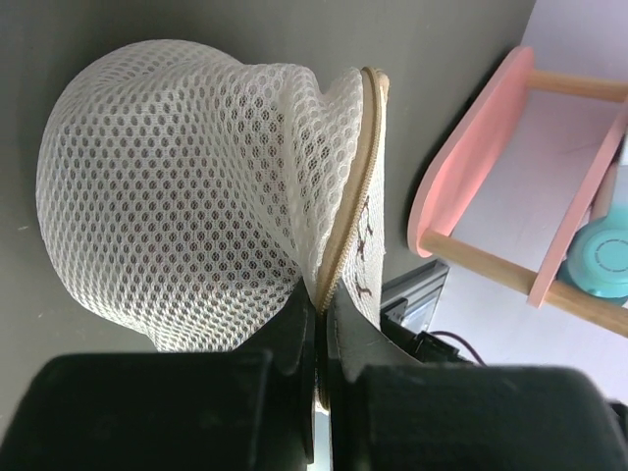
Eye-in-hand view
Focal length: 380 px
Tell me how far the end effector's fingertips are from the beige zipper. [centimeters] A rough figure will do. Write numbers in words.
Four centimetres.
